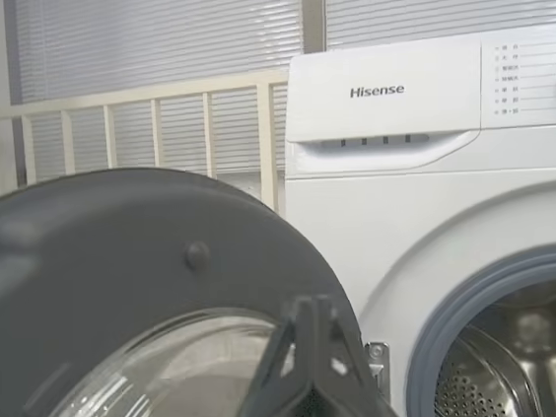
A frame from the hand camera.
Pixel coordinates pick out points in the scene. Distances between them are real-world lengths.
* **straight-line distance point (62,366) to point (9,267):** 4.5 cm
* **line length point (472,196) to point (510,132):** 6.6 cm
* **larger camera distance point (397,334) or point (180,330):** Point (397,334)
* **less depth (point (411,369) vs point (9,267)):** Point (9,267)
